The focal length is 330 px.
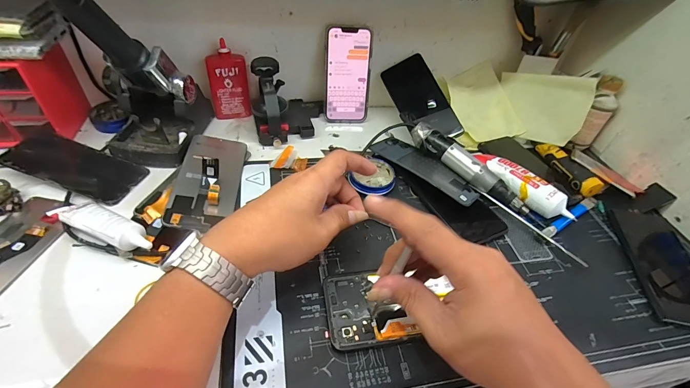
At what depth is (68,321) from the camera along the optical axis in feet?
1.004

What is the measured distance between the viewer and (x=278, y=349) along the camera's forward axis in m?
0.303

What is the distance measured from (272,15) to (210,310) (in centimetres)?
42.2

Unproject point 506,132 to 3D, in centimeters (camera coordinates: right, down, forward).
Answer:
(28.0, -10.6, 57.7)

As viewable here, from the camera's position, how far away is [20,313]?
0.309 meters

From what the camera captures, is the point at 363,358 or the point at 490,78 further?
the point at 490,78

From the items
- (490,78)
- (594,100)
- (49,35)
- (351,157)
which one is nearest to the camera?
(351,157)

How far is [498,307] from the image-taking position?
0.699 feet

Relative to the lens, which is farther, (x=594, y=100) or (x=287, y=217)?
(x=594, y=100)

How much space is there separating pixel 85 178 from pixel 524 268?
661 millimetres

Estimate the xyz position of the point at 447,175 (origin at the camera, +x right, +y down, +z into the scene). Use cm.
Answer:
(14.9, -2.6, 48.2)

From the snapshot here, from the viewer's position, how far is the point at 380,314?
32.6 centimetres

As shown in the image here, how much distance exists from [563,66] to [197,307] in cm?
71.0

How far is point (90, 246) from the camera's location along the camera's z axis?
35.8cm

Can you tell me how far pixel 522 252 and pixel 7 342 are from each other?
531mm

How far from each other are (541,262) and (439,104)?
279mm

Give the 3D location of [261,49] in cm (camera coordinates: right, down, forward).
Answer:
(-13.0, -22.4, 51.4)

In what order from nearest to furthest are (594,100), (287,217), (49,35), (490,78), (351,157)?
(287,217) < (351,157) < (49,35) < (594,100) < (490,78)

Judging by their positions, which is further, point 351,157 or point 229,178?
point 229,178

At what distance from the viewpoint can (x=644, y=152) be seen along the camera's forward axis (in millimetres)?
502

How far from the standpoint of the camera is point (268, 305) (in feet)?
1.089

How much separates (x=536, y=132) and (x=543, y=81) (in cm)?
8.2

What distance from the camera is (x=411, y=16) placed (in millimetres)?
519
